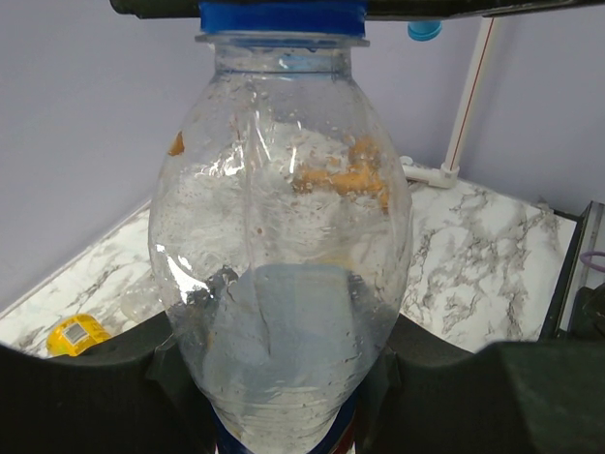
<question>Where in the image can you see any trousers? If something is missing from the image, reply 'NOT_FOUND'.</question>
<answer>NOT_FOUND</answer>
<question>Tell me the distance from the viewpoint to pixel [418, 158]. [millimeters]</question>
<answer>838</answer>
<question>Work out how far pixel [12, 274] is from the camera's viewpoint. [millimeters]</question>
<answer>615</answer>
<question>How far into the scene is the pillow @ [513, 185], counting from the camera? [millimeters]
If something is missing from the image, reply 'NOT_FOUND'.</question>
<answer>NOT_FOUND</answer>
